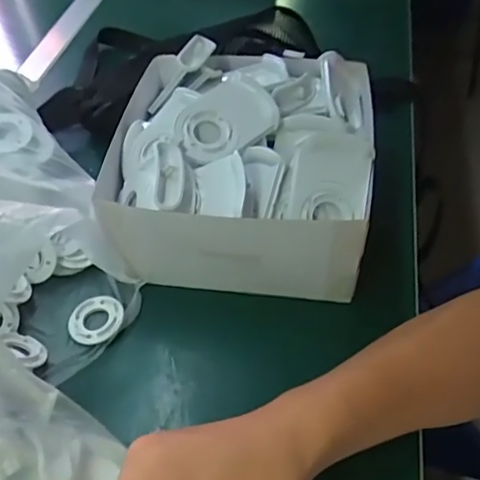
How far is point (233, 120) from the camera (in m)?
0.416
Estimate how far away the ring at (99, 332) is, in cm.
43.5
